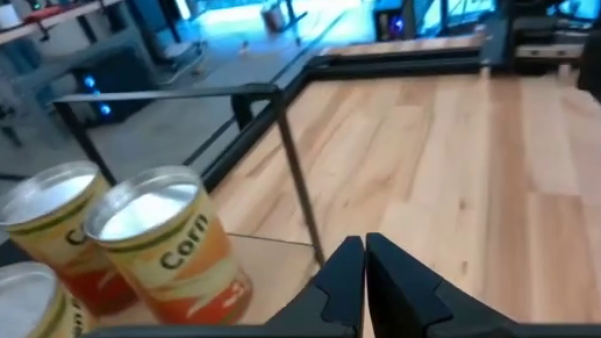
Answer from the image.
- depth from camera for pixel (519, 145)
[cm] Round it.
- The camera is 42 cm from pixel (519, 145).
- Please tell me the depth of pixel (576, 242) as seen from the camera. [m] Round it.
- I'd estimate 0.29 m.
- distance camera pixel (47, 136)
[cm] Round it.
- 308 cm from the camera.
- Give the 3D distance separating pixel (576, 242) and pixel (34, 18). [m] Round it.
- About 3.41 m.
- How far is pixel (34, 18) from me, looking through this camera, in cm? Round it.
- Maybe 277 cm.
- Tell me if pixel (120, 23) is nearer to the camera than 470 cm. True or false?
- true
